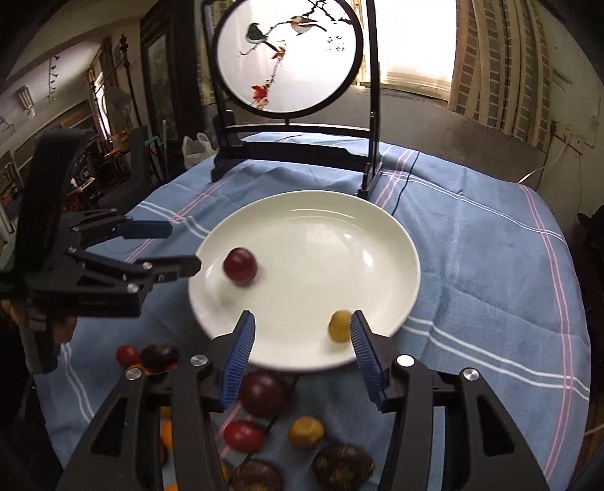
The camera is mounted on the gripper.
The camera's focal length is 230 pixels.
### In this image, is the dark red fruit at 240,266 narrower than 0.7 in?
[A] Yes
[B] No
[B] No

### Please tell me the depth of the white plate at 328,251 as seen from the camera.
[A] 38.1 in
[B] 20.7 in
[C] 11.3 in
[C] 11.3 in

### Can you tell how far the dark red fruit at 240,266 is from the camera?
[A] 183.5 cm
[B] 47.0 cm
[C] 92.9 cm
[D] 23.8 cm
[D] 23.8 cm

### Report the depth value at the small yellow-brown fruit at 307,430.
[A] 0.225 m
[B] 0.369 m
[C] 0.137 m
[C] 0.137 m

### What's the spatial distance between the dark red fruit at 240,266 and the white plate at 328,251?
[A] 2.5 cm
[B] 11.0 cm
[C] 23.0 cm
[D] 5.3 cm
[B] 11.0 cm

